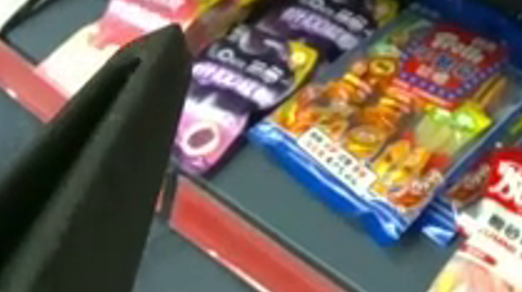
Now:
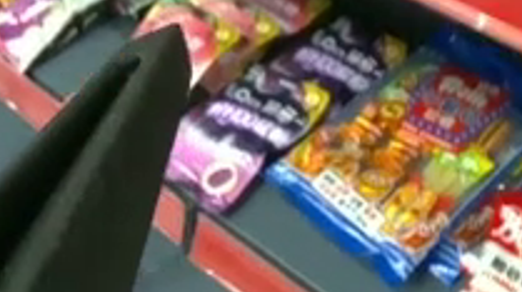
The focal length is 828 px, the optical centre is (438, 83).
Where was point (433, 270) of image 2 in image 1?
[426, 231]
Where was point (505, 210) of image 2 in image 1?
[503, 167]
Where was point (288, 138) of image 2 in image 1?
[273, 98]
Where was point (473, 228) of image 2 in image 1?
[468, 187]
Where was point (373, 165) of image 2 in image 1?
[362, 122]
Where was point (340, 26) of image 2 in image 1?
out of view
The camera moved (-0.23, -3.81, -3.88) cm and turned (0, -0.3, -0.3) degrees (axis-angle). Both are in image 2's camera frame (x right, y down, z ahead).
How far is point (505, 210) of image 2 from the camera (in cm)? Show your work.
Same point in image 1: (503, 167)
Lens distortion: small
Without the rotation = (503, 167) rotated by (0, 0.3, 0.3) degrees = (507, 167)
Disparity in y = 167 - 210 = -43 px
Pixels from centre = 167 - 83 = 84 px
Depth = (focal length × move down - pixels from centre × move ahead) / disparity = (828 × (-3.81) - 84 × (-3.88)) / (-43) = (-3154.68 - (-325.92)) / (-43) = -2828.76 / (-43) = 65.8 cm
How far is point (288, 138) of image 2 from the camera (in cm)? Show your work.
Same point in image 1: (273, 98)
Lens distortion: small
Without the rotation = (273, 98) rotated by (0, 0.3, 0.3) degrees = (277, 97)
Disparity in y = 97 - 138 = -41 px
Pixels from centre = 97 - 83 = 14 px
Depth = (focal length × move down - pixels from centre × move ahead) / disparity = (828 × (-3.81) - 14 × (-3.88)) / (-41) = (-3154.68 - (-54.32)) / (-41) = -3100.36 / (-41) = 75.6 cm
